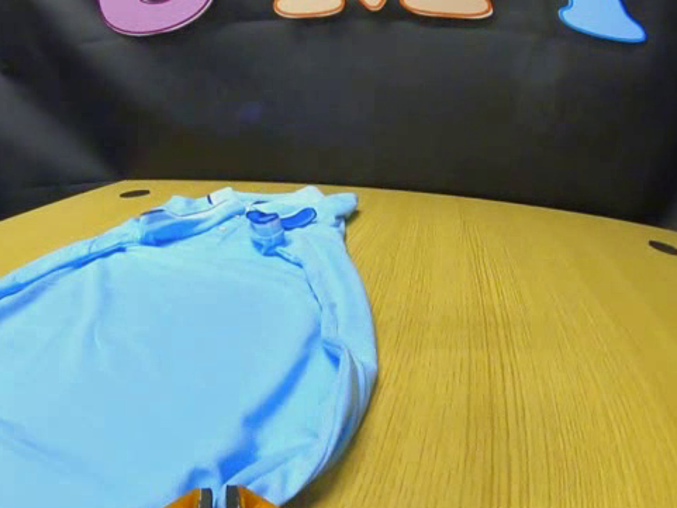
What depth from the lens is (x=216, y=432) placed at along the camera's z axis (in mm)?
191

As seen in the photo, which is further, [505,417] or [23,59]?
[23,59]

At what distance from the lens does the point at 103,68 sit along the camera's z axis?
0.724 meters

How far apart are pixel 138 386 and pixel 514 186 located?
684mm

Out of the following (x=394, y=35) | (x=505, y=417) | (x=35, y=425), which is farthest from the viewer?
(x=394, y=35)

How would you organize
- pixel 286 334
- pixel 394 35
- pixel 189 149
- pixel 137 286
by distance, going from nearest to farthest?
pixel 286 334, pixel 137 286, pixel 394 35, pixel 189 149

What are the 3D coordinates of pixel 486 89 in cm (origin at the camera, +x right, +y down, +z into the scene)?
(25.7, -30.4, 66.7)

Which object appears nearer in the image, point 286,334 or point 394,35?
point 286,334

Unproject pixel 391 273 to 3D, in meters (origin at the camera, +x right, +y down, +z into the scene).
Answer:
(0.048, 0.019, 0.398)

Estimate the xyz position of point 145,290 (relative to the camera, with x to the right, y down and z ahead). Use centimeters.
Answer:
(-15.3, 3.2, 33.6)

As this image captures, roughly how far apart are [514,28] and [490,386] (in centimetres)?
66.2

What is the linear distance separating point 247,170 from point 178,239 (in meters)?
0.381

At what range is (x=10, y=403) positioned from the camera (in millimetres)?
184

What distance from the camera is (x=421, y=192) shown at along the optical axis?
76.0 centimetres

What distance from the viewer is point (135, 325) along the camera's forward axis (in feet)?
0.928

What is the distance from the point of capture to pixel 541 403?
0.232 meters

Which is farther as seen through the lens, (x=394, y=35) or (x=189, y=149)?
(x=189, y=149)

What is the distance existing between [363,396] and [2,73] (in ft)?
3.454

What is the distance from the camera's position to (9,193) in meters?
0.803

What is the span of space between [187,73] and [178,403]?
714 millimetres

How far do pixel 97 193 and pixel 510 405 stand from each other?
0.745 metres

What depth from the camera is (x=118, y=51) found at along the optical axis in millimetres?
710

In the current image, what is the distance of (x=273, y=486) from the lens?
154 mm
